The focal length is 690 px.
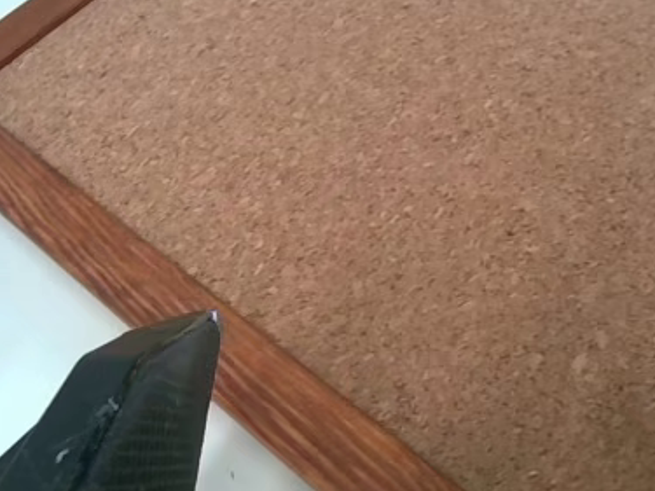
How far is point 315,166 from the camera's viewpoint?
182mm

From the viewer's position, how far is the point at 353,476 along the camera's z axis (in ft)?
0.444

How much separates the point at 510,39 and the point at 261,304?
4.05 inches

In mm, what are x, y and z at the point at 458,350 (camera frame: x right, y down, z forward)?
(28, 22, 145)

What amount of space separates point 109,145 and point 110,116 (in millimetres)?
12

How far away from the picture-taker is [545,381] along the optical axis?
0.136m

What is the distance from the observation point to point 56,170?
8.17 inches

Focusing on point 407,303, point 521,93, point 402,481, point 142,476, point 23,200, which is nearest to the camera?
point 142,476

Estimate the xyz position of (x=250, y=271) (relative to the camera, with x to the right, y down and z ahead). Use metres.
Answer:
(-0.018, 0.006, 0.169)

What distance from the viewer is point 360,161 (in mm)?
179

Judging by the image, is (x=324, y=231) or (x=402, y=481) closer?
(x=402, y=481)

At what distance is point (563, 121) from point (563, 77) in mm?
16

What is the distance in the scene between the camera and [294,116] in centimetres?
19.4

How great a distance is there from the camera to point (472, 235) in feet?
0.523

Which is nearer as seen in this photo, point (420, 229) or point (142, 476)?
point (142, 476)

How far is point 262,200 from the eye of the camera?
18.0 centimetres

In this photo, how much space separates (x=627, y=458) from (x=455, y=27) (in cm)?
13.0

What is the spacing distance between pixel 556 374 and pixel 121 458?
0.095 m

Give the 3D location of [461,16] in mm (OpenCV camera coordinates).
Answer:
(40, -67, 201)

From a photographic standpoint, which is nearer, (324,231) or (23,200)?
(324,231)

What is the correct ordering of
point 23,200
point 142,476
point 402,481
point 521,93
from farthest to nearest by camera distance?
point 23,200 → point 521,93 → point 402,481 → point 142,476

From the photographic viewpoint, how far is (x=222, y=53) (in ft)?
0.709

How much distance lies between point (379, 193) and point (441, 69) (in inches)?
1.77
